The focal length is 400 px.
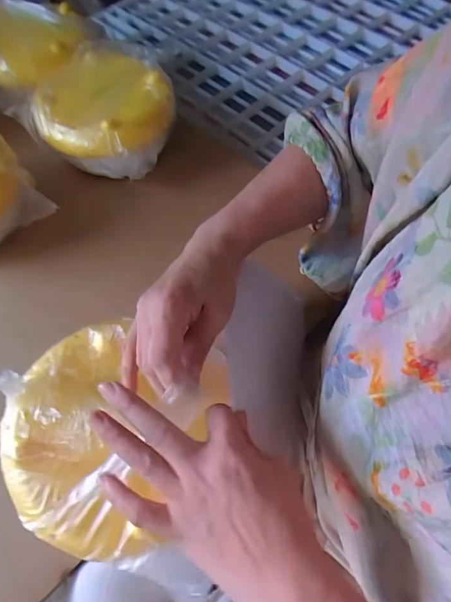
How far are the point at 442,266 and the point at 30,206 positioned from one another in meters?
0.45

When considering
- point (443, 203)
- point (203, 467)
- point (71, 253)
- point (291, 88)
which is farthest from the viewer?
point (291, 88)

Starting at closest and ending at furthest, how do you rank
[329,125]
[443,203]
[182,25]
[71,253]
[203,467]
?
[443,203]
[203,467]
[329,125]
[71,253]
[182,25]

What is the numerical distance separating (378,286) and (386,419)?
0.09m

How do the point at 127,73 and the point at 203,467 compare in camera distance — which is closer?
the point at 203,467

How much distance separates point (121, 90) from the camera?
1.699ft

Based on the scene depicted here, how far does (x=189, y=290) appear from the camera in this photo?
278 mm

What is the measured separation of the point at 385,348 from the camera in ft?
0.83

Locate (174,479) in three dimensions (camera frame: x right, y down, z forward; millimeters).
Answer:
(-32, 111, 246)

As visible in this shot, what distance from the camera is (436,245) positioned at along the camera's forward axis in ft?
0.70

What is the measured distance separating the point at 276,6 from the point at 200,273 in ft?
2.61

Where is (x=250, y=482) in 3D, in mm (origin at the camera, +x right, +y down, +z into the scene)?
(15, 107, 232)

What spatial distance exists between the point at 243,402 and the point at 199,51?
682 mm

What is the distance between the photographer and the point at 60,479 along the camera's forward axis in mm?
286

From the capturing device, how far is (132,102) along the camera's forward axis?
0.51 meters

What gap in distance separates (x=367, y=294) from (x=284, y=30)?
2.380ft

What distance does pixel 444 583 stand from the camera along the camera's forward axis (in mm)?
214

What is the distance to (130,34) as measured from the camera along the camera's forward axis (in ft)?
2.67

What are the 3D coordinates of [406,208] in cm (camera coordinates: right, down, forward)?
(11.3, -5.7, 24.9)

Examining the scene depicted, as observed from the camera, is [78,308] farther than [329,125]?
Yes

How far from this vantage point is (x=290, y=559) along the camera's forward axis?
209mm

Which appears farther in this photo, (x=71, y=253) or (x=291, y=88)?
(x=291, y=88)

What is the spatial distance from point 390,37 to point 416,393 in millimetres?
737
